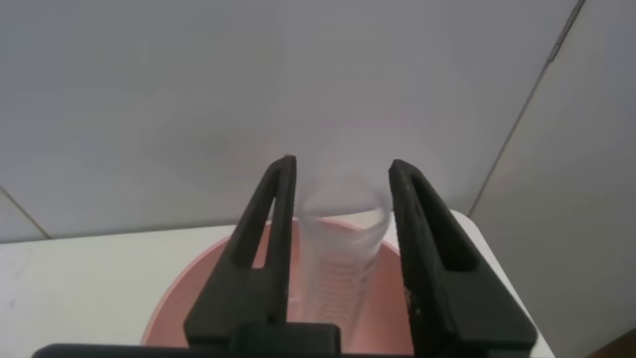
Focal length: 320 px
1. How far from the camera would you say the point at 36,327 is? (in mm) Just the number.
224
2. Camera distance of the point at 155,289? (in mm) Just the number.
245
3. Estimate the camera's range to the point at 148,140. (in mm) Just the number.
227
4. What's the additional depth of the point at 558,280 compared with the point at 340,206? (in mm) Just the number.
102
